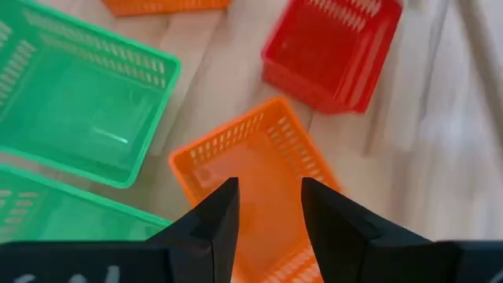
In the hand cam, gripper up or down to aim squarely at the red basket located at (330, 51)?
up

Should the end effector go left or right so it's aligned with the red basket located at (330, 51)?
right

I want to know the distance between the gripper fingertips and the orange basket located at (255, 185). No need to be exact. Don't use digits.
fifteen centimetres

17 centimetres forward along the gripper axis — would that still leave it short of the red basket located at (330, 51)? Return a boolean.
true

